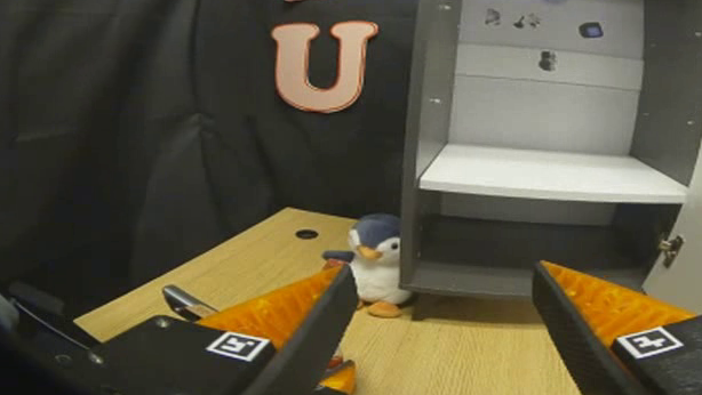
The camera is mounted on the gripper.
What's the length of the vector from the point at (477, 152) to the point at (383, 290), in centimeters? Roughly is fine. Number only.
34

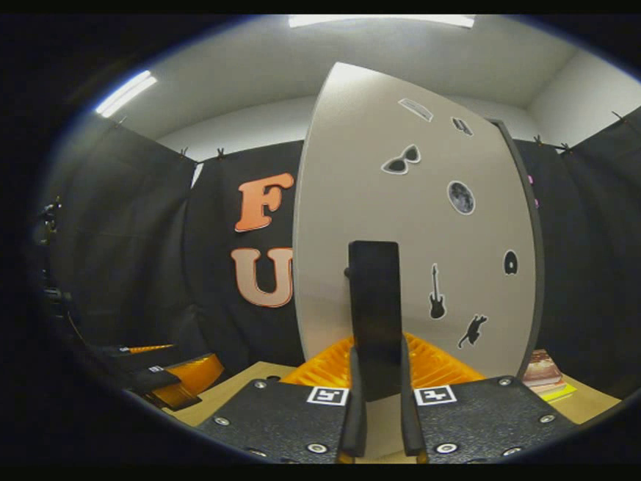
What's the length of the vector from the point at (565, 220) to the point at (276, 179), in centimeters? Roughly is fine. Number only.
141

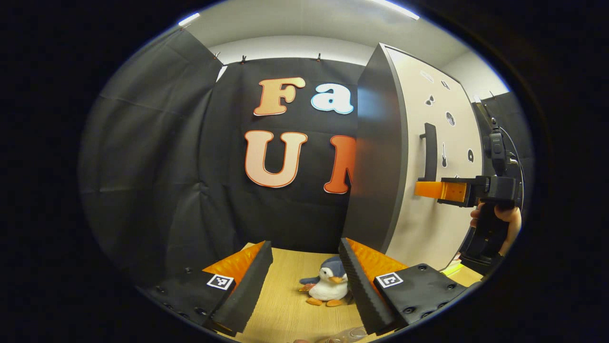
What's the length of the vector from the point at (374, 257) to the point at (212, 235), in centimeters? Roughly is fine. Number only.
97

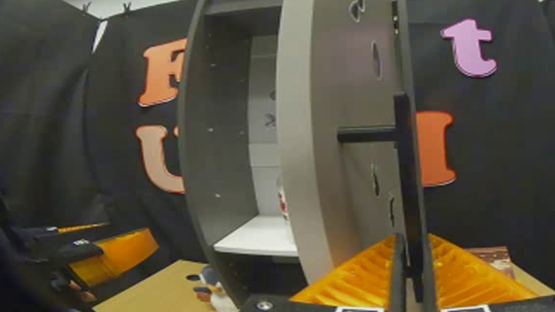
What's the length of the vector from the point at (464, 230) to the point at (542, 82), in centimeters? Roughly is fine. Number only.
72

